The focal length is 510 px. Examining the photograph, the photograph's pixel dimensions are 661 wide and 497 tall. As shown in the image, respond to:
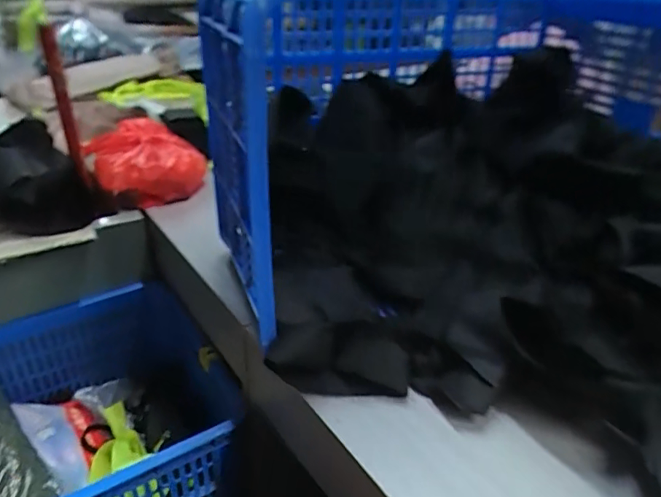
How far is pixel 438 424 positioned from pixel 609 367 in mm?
181

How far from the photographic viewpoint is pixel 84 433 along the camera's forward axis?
892 millimetres

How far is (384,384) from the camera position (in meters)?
0.578

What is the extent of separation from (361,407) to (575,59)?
24.67 inches

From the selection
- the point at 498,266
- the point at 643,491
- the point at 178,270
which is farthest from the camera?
the point at 178,270

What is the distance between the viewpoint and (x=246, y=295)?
66.8 centimetres

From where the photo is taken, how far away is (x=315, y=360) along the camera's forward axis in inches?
22.56

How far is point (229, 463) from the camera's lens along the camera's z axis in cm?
73.5

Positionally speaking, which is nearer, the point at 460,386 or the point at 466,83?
the point at 460,386

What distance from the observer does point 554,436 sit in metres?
0.527

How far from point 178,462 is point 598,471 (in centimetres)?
49.9

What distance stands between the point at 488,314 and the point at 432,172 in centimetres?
19.6

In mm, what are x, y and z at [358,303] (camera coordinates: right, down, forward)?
(38, 73, 676)

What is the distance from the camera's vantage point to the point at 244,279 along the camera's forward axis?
0.675m

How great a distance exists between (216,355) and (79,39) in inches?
59.08

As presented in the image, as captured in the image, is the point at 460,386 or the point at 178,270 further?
the point at 178,270

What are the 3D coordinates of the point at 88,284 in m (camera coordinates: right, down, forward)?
(-0.469, 0.071, 0.992)

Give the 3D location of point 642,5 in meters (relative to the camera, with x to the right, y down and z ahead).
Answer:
(0.445, -0.346, 0.719)

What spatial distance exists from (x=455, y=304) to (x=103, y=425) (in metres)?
0.679

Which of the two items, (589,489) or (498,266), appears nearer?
(589,489)

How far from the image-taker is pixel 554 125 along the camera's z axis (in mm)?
696

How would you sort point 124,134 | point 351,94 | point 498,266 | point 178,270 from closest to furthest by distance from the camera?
point 498,266 < point 351,94 < point 178,270 < point 124,134

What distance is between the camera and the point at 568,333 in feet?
1.655
